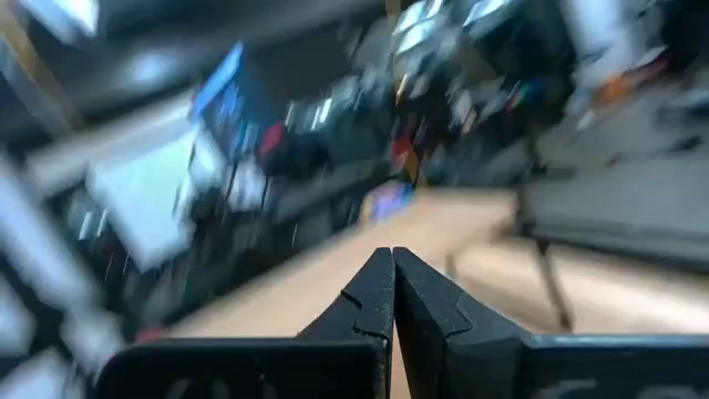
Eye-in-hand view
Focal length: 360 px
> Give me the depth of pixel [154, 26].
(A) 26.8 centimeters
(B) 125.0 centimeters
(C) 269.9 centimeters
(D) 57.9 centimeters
(C) 269.9 centimeters
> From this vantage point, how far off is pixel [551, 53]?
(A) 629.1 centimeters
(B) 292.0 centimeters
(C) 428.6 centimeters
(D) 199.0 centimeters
(C) 428.6 centimeters
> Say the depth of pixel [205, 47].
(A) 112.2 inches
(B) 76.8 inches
(A) 112.2 inches
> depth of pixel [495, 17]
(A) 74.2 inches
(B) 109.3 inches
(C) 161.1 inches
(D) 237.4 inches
(C) 161.1 inches
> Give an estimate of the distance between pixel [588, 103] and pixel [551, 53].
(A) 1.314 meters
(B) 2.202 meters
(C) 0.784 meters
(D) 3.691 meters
(C) 0.784 meters
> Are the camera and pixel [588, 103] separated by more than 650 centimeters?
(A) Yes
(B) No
(B) No
